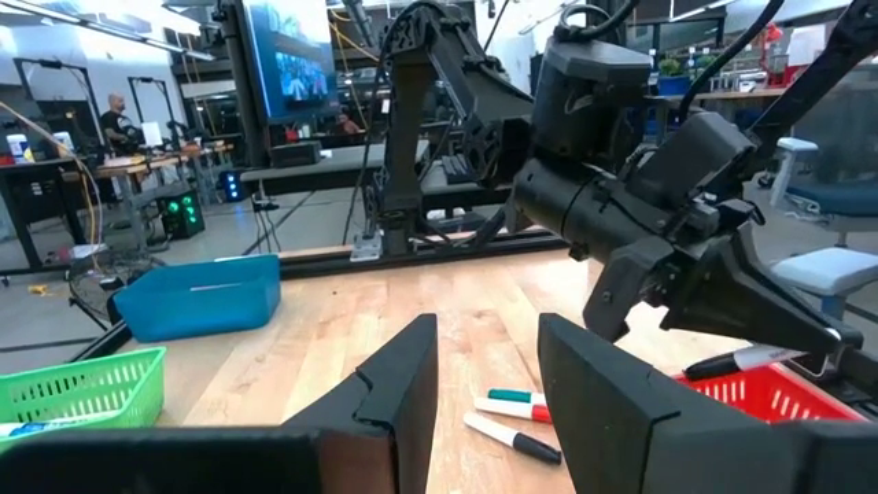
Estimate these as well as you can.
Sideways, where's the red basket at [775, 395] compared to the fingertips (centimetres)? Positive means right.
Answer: 22.3
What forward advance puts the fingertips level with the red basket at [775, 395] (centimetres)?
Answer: 16.0
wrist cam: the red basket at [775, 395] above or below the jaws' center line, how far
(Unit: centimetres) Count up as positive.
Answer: -14.5
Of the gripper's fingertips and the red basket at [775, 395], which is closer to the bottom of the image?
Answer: the red basket at [775, 395]
